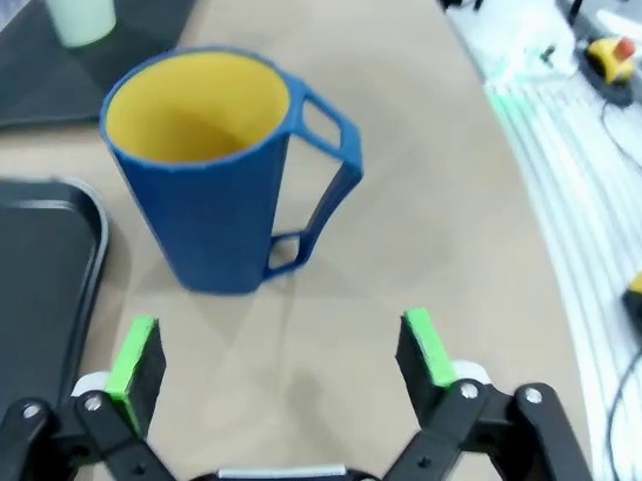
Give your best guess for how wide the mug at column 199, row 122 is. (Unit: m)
0.091 m
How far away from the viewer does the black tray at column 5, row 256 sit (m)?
0.245 m
